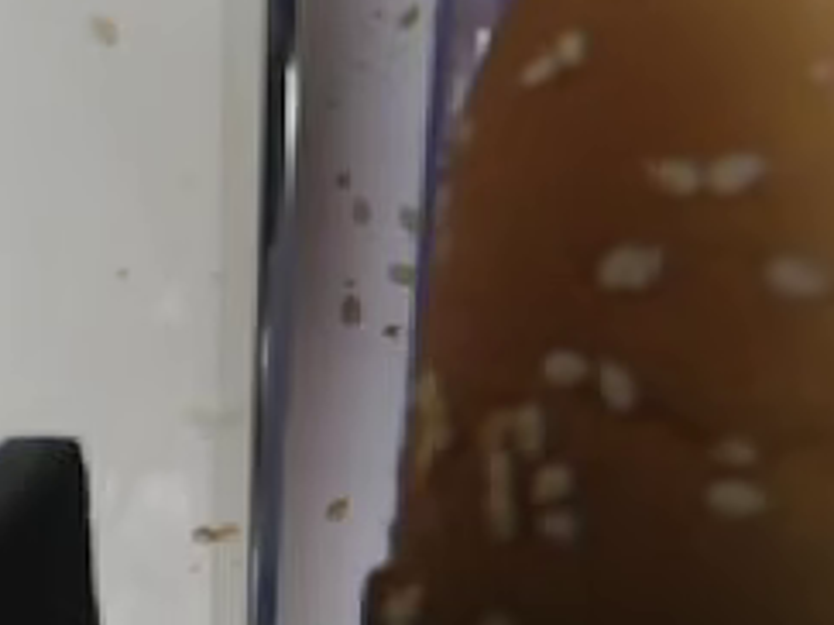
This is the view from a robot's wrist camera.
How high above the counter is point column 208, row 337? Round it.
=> 0 centimeters.
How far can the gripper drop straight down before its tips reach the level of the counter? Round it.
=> 6 centimeters.
